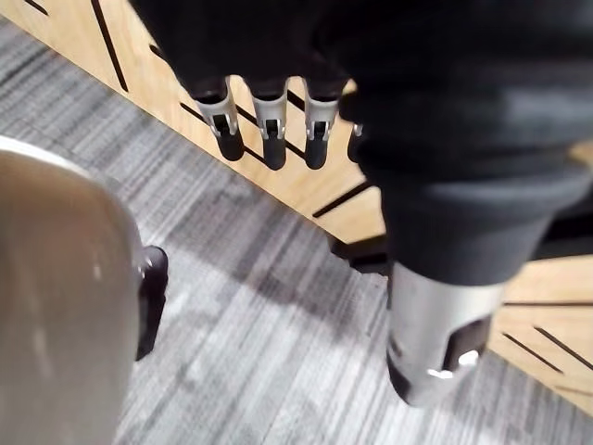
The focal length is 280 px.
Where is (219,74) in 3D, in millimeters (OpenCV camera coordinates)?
(-26, -48, 86)

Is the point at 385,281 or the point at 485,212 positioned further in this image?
the point at 385,281

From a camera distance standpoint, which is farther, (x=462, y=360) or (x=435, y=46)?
(x=462, y=360)

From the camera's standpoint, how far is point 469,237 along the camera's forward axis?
0.204 feet

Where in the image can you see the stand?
(306,176)

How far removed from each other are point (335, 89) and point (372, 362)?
27.95 inches

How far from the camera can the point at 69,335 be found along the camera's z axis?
5.85 inches

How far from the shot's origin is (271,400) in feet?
2.000

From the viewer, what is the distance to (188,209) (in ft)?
2.137

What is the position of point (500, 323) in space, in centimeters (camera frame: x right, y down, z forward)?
(46.0, 21.5, 65.8)

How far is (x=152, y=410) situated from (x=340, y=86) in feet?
2.186

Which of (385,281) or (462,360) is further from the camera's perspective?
(385,281)

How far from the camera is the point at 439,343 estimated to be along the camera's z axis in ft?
0.265

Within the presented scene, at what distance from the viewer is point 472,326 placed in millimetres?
76

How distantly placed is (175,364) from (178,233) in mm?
275

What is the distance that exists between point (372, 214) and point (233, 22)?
1.490 ft

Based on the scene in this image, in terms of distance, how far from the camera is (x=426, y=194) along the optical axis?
0.201 feet

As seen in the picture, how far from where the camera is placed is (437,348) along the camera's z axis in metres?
0.082
